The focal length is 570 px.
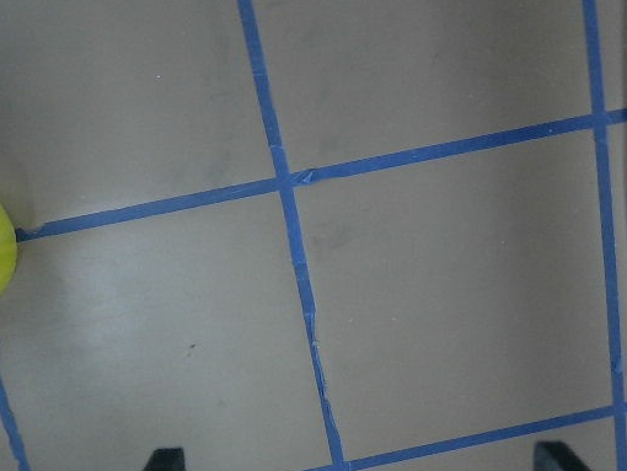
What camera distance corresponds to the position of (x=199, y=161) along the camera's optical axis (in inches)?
16.20

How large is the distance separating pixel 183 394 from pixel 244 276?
107 mm

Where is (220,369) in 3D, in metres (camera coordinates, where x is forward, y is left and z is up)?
(0.444, 0.072, -0.105)

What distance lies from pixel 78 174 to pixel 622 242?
0.414 meters

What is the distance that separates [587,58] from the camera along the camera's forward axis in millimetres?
417

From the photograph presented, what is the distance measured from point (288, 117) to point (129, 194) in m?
0.127

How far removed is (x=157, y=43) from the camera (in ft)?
1.291

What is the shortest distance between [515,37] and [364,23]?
109 mm

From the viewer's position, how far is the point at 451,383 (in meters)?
0.461

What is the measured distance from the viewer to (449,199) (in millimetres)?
430

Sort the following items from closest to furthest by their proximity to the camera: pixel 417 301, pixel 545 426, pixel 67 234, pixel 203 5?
pixel 203 5
pixel 67 234
pixel 417 301
pixel 545 426

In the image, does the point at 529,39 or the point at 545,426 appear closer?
the point at 529,39

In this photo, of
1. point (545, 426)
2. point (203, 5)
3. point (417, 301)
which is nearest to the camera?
point (203, 5)

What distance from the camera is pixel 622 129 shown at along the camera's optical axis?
429mm

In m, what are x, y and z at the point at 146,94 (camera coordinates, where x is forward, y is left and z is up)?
(0.400, 0.116, 0.098)

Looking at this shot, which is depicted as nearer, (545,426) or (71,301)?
(71,301)

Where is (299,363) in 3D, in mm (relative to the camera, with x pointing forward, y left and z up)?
(448, 11, -101)

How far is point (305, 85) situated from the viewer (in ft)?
1.333

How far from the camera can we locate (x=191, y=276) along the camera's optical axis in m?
0.427

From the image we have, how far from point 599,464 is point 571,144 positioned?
277 mm

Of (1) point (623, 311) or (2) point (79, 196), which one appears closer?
(2) point (79, 196)

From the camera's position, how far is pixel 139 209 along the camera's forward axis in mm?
415

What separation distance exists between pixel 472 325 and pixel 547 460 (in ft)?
1.069
